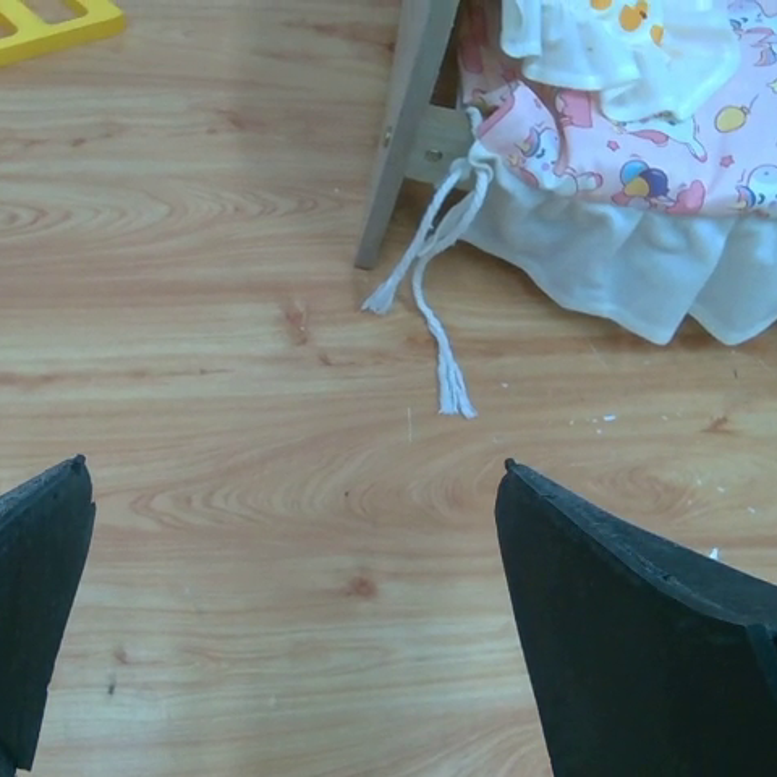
What's the along-axis gap between the gripper tips and the bed leg at 423,72 (millimetres)?
251 mm.

The bed leg at 423,72 sideways from the fingers: how far (millimetres)?
59 mm to the right.

